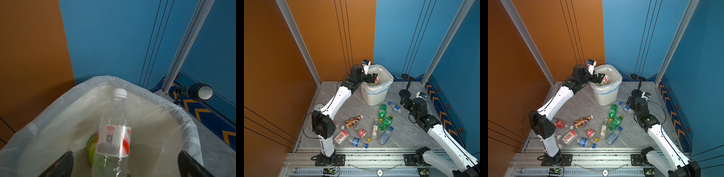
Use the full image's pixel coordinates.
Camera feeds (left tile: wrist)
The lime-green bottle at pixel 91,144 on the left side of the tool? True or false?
true
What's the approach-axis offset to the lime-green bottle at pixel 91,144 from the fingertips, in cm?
16.5 cm
